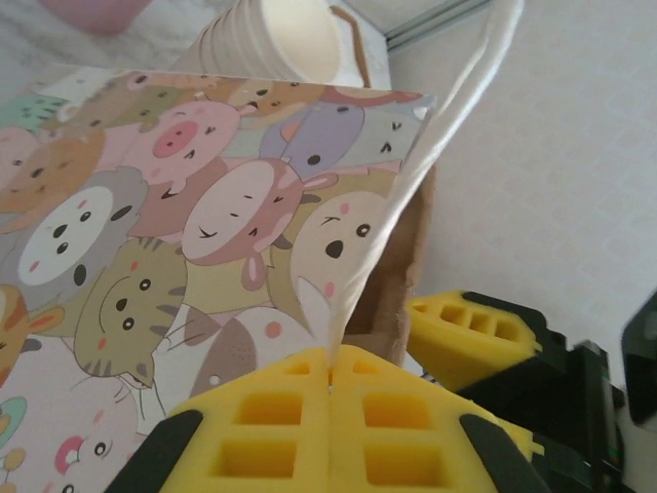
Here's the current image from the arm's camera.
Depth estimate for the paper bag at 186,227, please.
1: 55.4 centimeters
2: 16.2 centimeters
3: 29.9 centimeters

2: 16.2 centimeters

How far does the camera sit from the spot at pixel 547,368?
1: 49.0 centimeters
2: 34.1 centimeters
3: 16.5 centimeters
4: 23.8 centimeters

3: 16.5 centimeters

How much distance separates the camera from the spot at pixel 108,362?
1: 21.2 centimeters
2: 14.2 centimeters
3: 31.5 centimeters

2: 14.2 centimeters

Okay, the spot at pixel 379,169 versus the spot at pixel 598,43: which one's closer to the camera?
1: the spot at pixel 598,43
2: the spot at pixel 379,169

2: the spot at pixel 379,169

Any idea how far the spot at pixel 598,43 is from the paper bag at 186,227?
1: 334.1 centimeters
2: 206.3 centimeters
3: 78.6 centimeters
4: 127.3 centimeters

3: 78.6 centimeters

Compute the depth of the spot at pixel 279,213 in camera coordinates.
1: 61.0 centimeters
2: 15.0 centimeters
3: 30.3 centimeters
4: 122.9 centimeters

2: 15.0 centimeters

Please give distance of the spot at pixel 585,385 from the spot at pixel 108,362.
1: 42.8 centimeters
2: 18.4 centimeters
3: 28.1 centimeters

2: 18.4 centimeters

